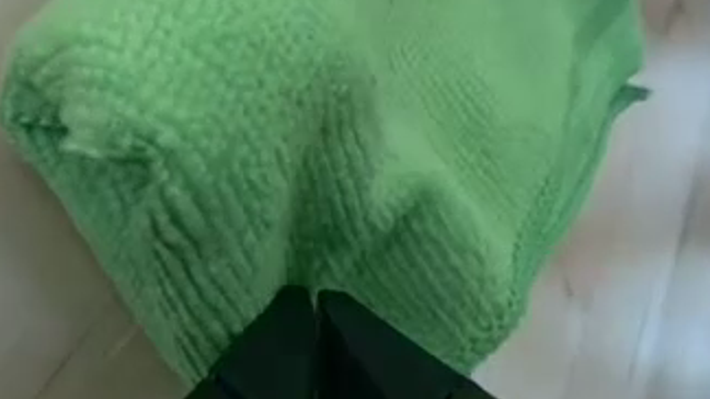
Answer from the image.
camera-nearest of pixel (347,16) and pixel (242,343) = pixel (242,343)
the cloth located at (314,123) range from camera = 4.0 in
pixel (20,174) depth = 3.4 in
point-to-point distance pixel (33,237)–the cloth located at (314,123) = 1.6 in
pixel (33,237) depth value = 3.5 in
pixel (64,336) observed depth = 3.6 in
pixel (104,66) depth = 3.1 in
